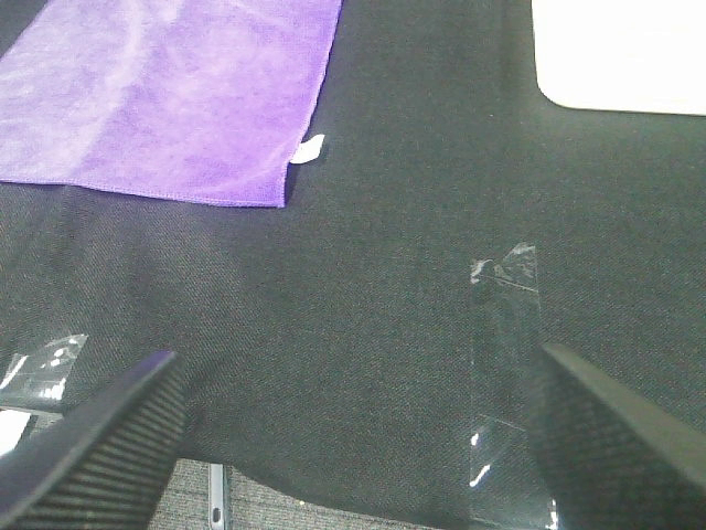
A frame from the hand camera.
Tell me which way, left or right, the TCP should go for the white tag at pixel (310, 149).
left

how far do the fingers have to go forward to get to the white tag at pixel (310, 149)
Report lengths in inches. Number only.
13.7

